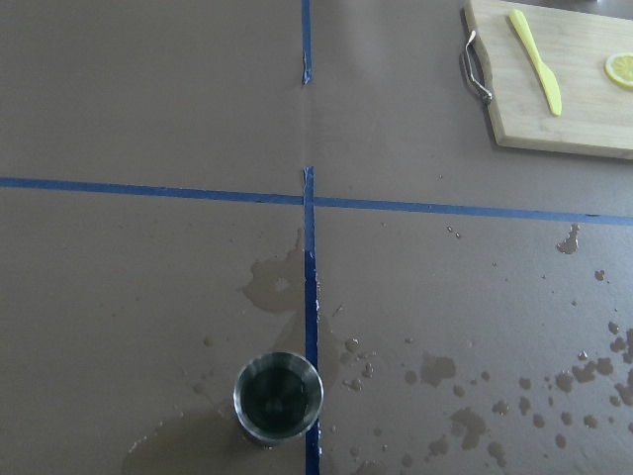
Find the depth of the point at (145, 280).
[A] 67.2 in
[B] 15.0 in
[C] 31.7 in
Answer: B
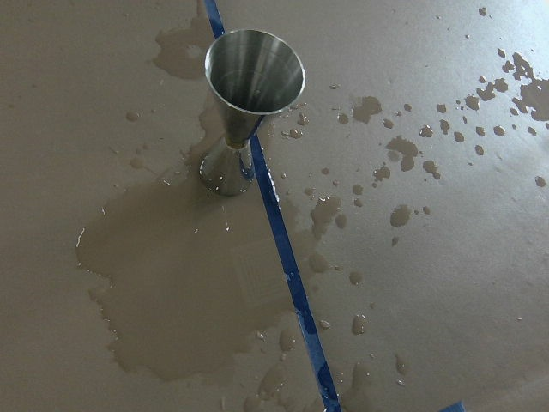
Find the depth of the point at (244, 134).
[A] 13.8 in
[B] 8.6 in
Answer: B
